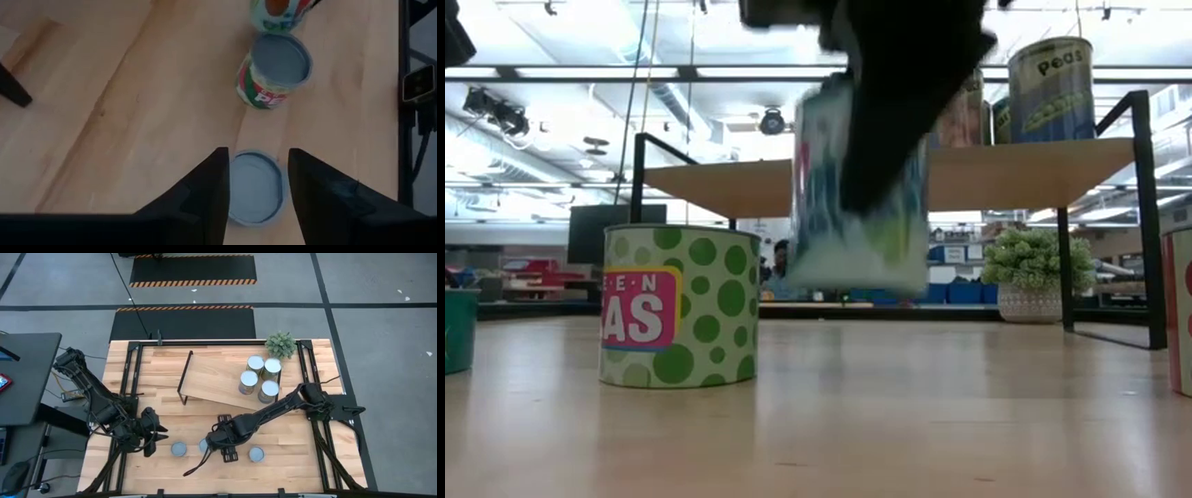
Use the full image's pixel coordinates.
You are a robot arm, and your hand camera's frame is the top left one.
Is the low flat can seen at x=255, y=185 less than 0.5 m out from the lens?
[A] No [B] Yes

B

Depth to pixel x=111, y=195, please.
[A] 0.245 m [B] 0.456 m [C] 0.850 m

A

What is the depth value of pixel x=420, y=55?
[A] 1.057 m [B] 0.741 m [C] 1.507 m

C

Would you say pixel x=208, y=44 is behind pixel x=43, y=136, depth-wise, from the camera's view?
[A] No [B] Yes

B

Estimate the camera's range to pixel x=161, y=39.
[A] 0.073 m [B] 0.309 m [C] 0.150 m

B

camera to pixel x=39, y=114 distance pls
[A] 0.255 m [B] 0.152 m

A

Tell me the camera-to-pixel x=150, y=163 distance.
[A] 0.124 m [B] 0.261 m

B

